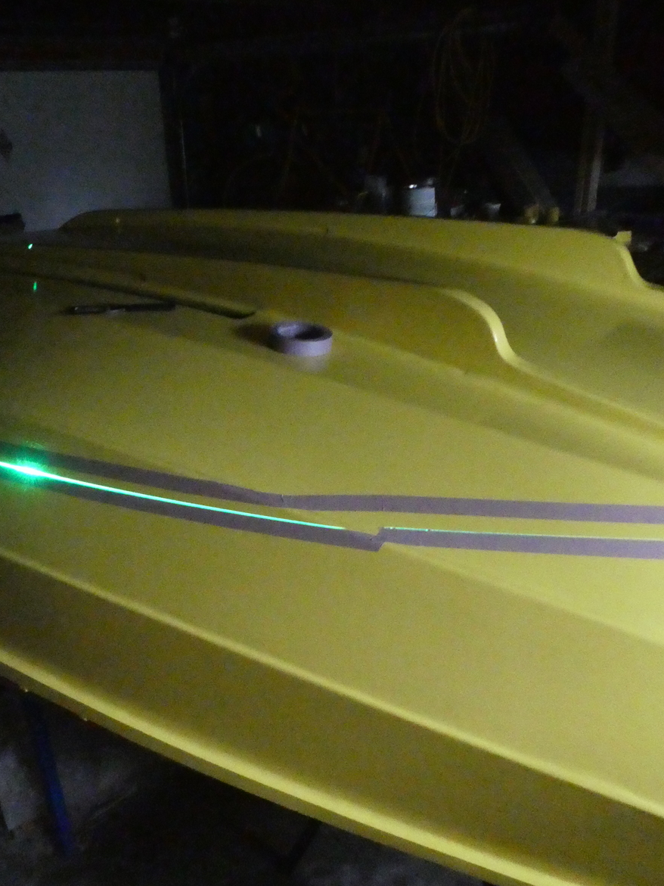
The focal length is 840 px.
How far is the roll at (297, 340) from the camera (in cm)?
132.7
